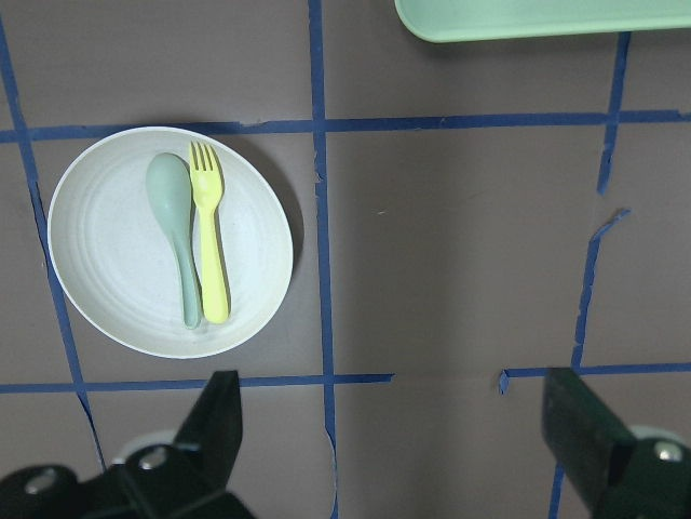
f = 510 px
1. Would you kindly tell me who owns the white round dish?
Sorry, the photo can't show that.
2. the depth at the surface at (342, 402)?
0.495 m
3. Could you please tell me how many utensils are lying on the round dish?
There are two utensils on the round dish.
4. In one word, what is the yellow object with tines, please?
Fork
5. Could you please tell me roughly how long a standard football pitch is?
About 105 metres.
